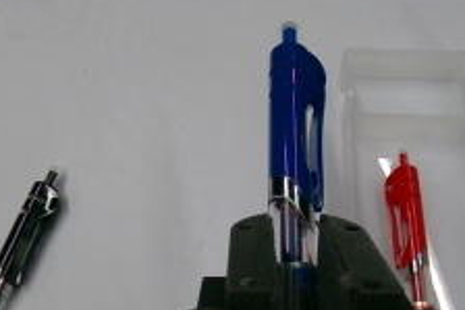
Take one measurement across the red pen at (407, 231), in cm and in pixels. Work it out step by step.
True size ~ 1.4 cm
Endpoints: (391, 234), (424, 229)
Size in pixels = sqrt((424 - 391)**2 + (234 - 229)**2) = 33 px
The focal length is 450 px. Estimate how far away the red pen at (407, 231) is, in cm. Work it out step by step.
Distance = focal length * true size / size in pixels = 450 * 1.4 / 33 = 19.1 cm
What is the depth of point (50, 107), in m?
0.25
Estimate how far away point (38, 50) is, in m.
0.26
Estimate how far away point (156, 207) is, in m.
0.22
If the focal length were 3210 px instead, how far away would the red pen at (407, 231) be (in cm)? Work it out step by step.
Distance = focal length * true size / size in pixels = 3210 * 1.4 / 33 = 136.2 cm
